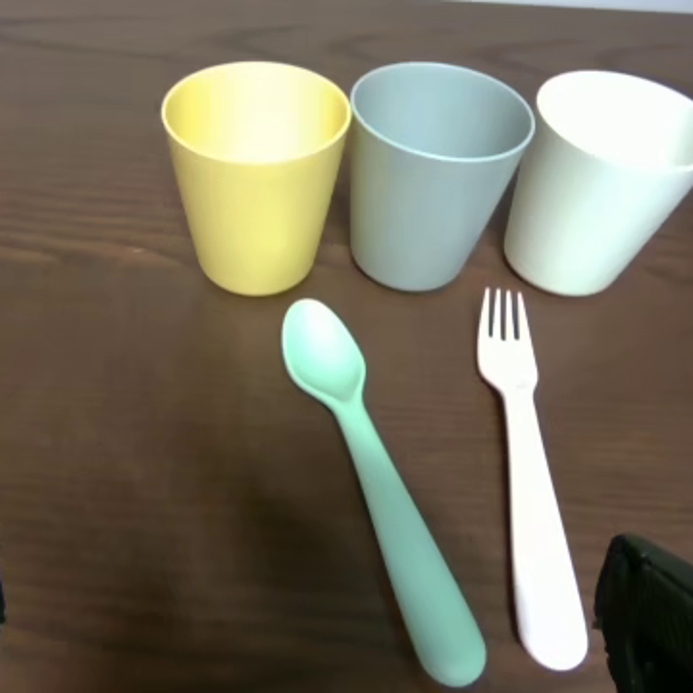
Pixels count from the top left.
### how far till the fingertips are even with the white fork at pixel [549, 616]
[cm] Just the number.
7.2

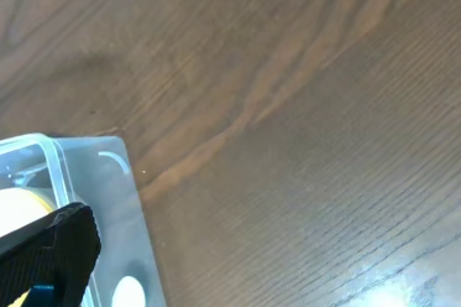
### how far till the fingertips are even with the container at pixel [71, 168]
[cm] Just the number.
18.1

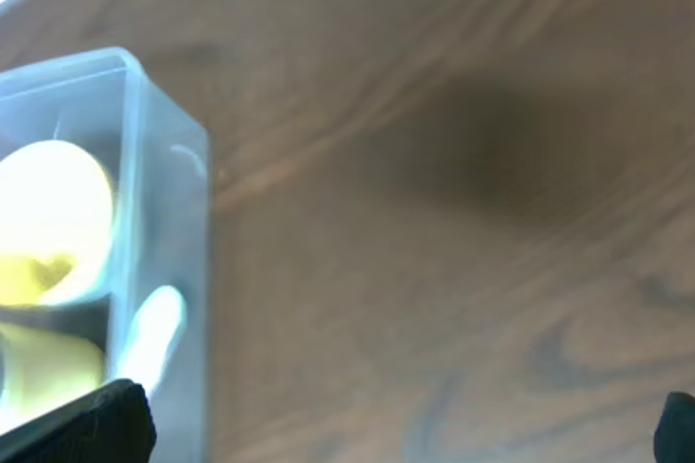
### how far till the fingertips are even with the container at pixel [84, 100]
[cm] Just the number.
29.2

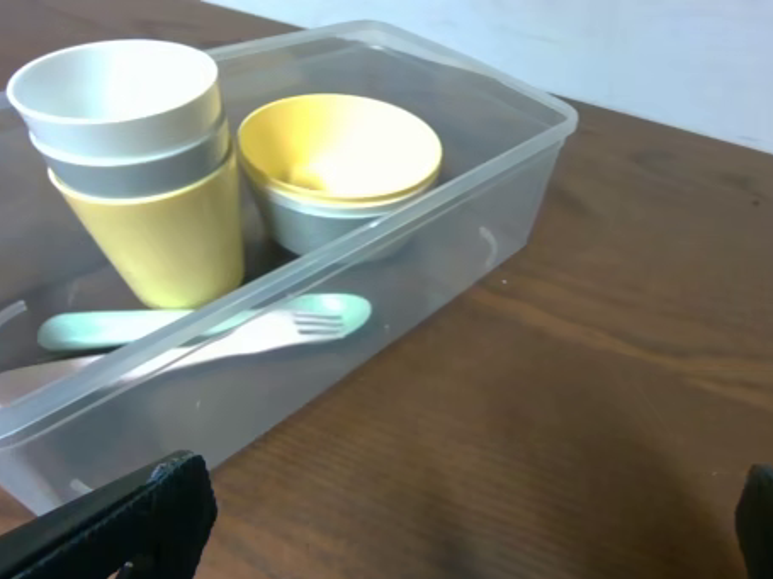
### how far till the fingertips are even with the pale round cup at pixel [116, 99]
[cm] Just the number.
17.2

